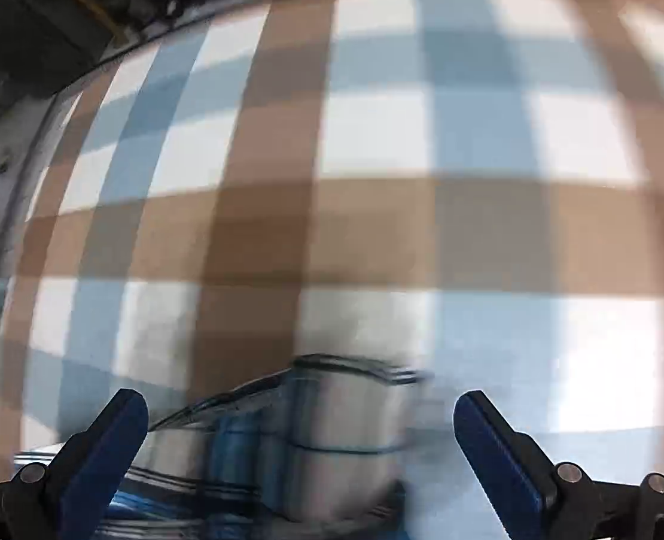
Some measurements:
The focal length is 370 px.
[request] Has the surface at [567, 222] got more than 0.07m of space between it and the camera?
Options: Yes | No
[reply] Yes
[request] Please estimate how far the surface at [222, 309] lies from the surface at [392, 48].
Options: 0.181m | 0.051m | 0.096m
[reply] 0.181m
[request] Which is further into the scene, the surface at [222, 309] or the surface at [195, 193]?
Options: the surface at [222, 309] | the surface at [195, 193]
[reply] the surface at [195, 193]
